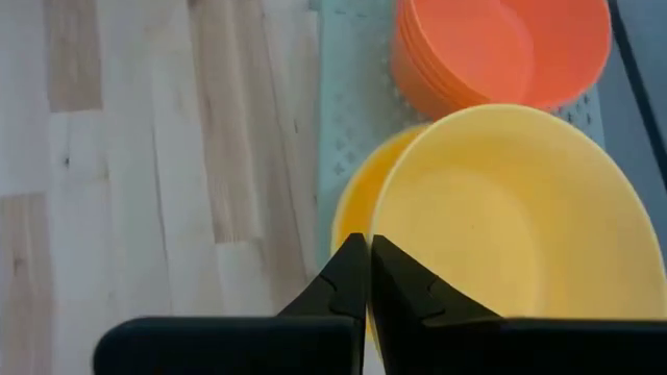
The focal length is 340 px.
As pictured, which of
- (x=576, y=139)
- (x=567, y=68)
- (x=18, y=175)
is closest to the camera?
(x=576, y=139)

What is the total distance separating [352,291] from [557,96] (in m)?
0.186

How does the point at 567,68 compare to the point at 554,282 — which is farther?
the point at 567,68

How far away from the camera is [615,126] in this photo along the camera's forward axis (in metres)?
1.381

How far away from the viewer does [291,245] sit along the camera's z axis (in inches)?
13.08

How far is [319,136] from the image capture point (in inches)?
8.57

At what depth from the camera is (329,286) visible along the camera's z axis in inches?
2.76

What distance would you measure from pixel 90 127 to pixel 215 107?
0.117 metres

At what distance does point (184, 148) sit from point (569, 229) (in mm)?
318

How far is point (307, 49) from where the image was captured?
0.377 m

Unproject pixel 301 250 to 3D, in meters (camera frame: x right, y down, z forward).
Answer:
(-0.033, 0.058, 0.333)

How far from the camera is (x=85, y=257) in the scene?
29.9 centimetres

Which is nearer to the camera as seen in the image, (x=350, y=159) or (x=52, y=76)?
(x=350, y=159)

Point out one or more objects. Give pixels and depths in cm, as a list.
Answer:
- yellow bowl (510,229): 15.0 cm

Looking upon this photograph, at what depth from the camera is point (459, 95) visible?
0.177 m

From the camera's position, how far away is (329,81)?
0.226m

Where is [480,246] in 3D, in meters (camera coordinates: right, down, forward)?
(0.063, 0.024, 0.147)

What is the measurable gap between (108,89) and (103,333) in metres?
0.229
